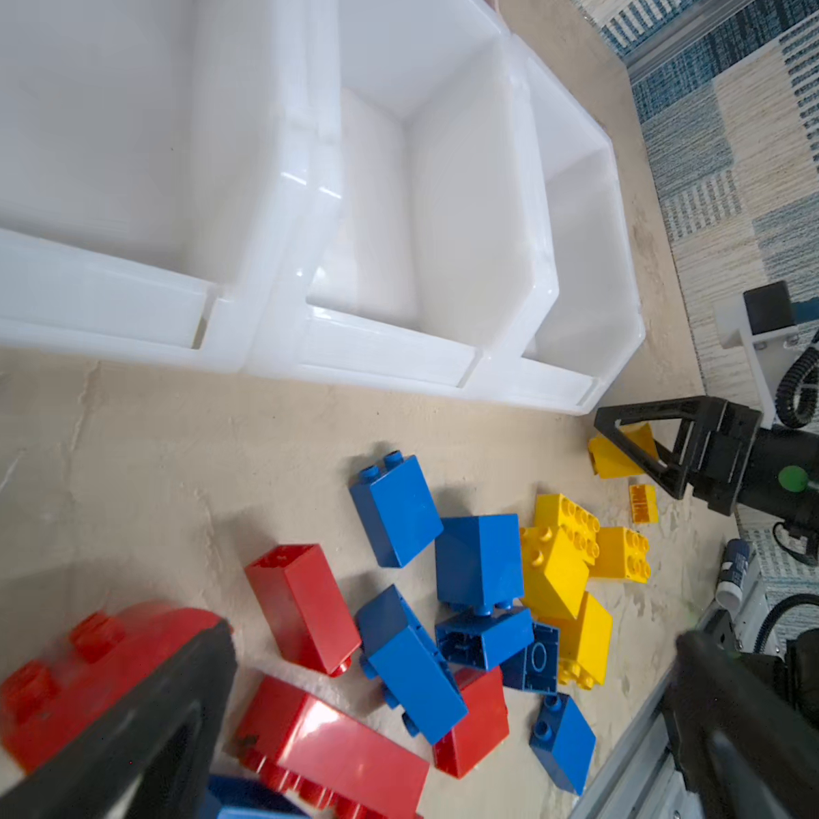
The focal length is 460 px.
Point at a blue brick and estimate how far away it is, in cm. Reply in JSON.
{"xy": [392, 493], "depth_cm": 20.9}
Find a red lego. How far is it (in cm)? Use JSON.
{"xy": [292, 578], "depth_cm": 15.3}
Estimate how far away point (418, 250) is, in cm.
27.3
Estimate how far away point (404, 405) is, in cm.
24.6
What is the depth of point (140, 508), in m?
0.153
